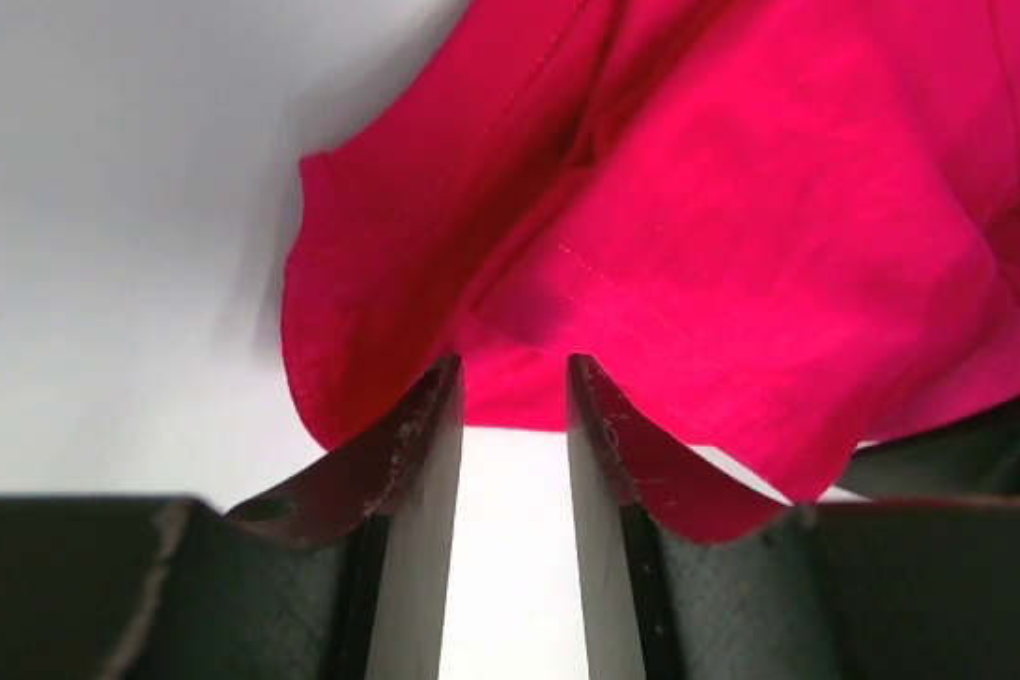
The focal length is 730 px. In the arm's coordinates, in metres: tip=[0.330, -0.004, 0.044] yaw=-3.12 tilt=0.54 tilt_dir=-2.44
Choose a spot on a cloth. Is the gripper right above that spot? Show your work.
Cloth: pixel (751, 137)
Where the gripper would land: (483, 340)
Gap right in the image ≈ 0.067 m
Gap up in the image ≈ 0.035 m
Image right, in the arm's axes = (cos(yaw), sin(yaw)) = (cos(-3.12), sin(-3.12)) = (-1.000, -0.022)
Image up, in the arm's axes = (-sin(yaw), cos(yaw)) = (0.022, -1.000)
Move = gap right × image right + gap up × image up = 0.067 × (-1.000, -0.022) + 0.035 × (0.022, -1.000) = (-0.066, -0.036) m
Target = tip + move = (0.330, -0.004) + (-0.066, -0.036) = (0.264, -0.040) m
Length of the move = √((-0.066)² + (-0.036)²) = 0.075 m
Lined up (within 0.02 m)? 0.075 ≥ 0.02, so no
